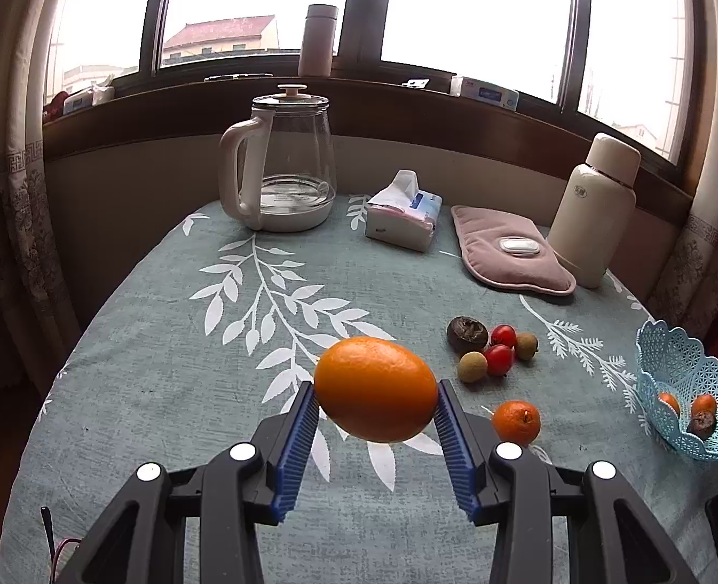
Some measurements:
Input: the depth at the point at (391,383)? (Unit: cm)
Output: 10.3 cm
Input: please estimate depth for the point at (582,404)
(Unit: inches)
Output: 10.0 in
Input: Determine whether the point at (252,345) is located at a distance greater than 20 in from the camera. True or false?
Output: False
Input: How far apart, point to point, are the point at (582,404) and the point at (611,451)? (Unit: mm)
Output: 59 mm
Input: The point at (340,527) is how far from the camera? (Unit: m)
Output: 0.163 m
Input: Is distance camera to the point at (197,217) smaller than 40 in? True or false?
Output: True
